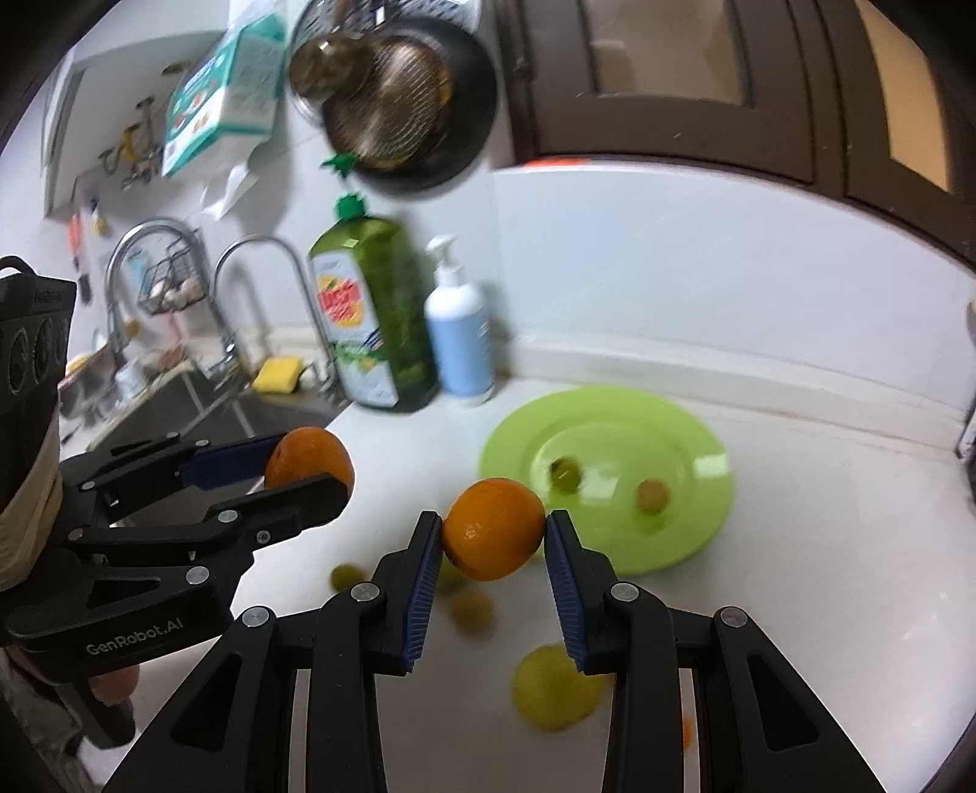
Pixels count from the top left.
Where is the yellow sponge located with respect to the camera? Answer as x, y, z in m, with axes x right, y down, z forward.
=> (-0.352, -0.071, 0.548)
